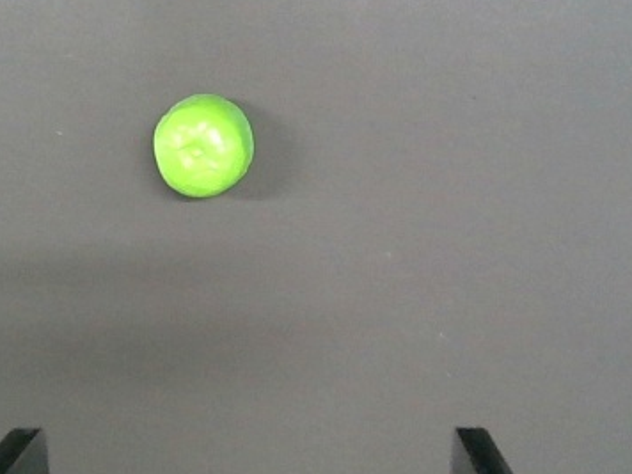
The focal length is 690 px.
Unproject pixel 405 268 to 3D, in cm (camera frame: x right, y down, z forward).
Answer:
(7.6, 2.7, 59.2)

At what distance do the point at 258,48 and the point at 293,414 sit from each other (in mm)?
321

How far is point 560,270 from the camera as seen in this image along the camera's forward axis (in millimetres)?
596

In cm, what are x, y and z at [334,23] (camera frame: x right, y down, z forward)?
(1.4, -16.9, 53.9)

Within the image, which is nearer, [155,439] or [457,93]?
[457,93]

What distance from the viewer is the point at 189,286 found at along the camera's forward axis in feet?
1.935

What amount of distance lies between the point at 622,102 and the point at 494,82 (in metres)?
0.105

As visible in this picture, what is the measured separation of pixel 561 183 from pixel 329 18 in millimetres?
235

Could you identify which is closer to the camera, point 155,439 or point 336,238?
point 336,238

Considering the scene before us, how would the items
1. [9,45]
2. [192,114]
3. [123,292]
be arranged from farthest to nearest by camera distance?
[123,292]
[9,45]
[192,114]

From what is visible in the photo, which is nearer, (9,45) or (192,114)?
(192,114)

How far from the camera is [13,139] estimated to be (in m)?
0.554

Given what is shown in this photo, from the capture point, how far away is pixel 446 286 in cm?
59.7

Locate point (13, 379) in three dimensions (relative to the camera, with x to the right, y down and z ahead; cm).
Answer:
(-27.2, 12.8, 60.7)

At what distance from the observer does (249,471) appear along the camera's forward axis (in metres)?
0.636

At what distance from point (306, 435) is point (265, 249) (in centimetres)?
17.8

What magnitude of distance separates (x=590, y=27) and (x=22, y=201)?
48.4 cm

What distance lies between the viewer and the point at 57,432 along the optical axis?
0.621m

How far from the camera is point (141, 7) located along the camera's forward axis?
20.89 inches

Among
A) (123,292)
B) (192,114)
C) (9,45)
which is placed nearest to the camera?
(192,114)

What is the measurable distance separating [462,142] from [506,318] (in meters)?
0.159

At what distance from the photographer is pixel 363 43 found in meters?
0.543

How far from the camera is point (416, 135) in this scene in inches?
22.17
